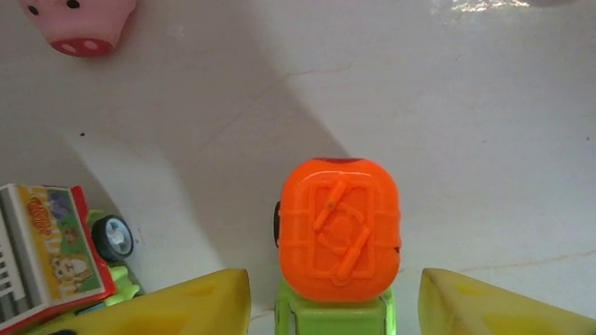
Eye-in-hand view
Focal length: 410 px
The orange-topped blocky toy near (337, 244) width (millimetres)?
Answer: 23mm.
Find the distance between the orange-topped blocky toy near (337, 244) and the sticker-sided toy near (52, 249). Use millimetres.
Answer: 63mm.
